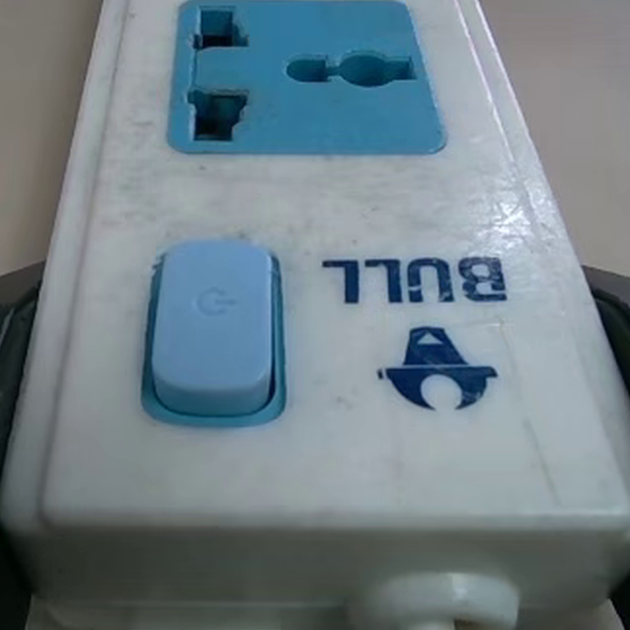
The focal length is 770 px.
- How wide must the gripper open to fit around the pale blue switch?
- 11 millimetres
